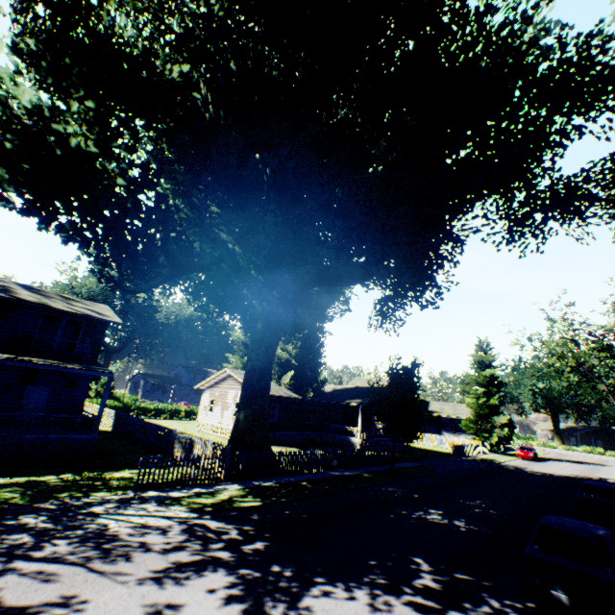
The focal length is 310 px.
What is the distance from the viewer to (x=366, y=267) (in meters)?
19.2

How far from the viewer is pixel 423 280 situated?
925 inches

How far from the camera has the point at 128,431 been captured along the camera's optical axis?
957 inches

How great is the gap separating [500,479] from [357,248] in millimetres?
20457

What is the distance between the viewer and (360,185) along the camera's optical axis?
62.4ft

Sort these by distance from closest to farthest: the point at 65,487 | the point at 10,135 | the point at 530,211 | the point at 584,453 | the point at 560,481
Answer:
the point at 10,135 → the point at 65,487 → the point at 530,211 → the point at 560,481 → the point at 584,453

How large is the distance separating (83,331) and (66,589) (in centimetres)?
1884

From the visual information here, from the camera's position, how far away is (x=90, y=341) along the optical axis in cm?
2127

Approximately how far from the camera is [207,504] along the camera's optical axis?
36.2 ft

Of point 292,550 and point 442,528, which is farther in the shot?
point 442,528

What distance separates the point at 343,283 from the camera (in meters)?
20.5

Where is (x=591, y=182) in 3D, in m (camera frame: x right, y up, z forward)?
(13.32, 5.88, 14.43)

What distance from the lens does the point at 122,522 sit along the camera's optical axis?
9062 millimetres

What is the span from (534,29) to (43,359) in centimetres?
3130

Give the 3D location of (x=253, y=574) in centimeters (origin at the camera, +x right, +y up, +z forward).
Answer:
(-126, -620, 715)

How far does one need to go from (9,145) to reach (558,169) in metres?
25.5

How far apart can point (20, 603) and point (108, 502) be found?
18.1ft

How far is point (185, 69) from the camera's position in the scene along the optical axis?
12.3 m

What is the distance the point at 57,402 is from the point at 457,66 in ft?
101

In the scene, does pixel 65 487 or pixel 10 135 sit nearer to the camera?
pixel 10 135

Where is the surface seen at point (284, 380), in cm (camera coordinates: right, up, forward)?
(-243, -781, 3309)

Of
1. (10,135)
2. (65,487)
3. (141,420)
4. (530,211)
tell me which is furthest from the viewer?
(141,420)

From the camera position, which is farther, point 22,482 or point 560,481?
point 560,481
